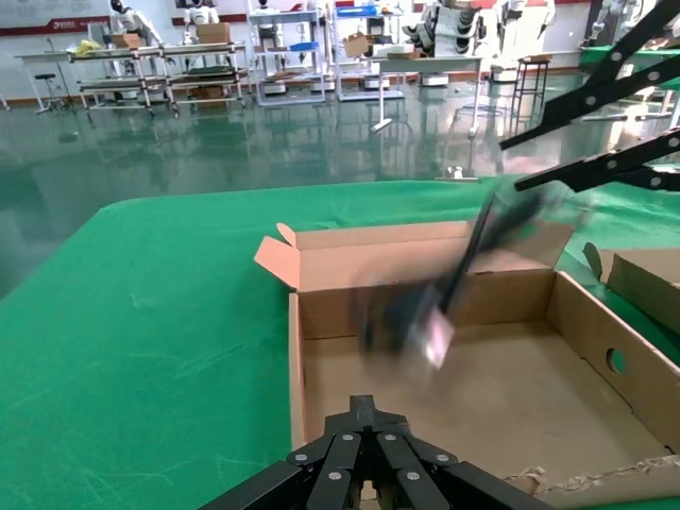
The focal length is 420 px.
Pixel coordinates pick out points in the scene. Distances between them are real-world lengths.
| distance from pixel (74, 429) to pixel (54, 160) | 399.9 cm |
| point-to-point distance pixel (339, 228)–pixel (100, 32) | 537.3 cm |
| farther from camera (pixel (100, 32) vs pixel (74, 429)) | pixel (100, 32) |
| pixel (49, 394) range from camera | 34.3 cm |
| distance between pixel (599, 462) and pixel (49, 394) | 41.8 cm |
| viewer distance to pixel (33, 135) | 426.4 cm |
